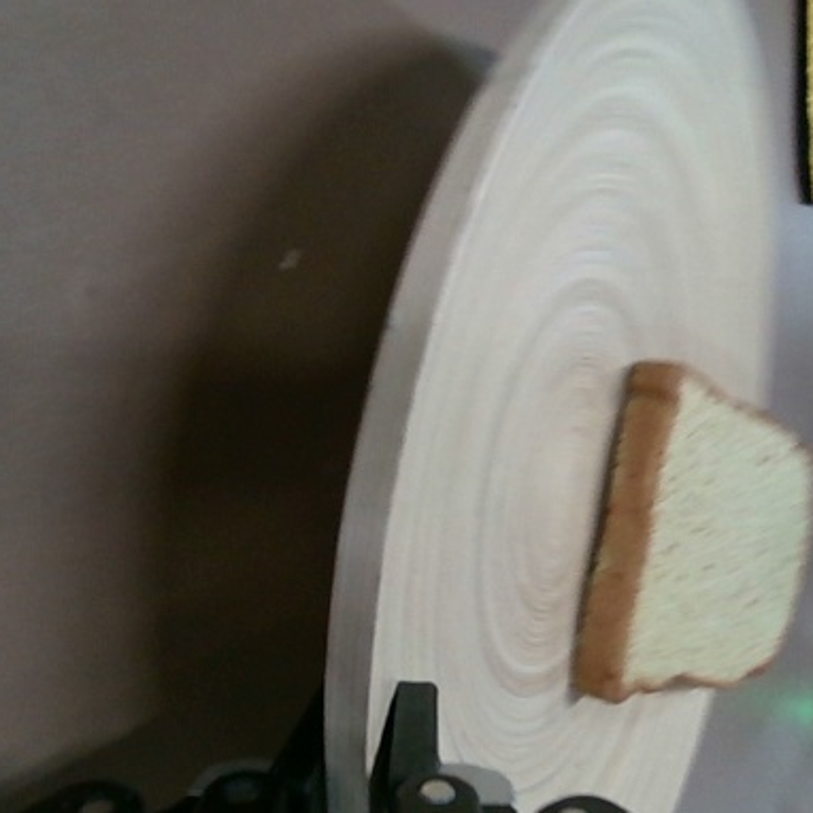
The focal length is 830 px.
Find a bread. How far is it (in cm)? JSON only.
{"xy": [705, 531], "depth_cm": 30.1}
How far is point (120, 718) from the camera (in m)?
0.15
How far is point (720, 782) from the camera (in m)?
0.52
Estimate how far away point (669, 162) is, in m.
0.26
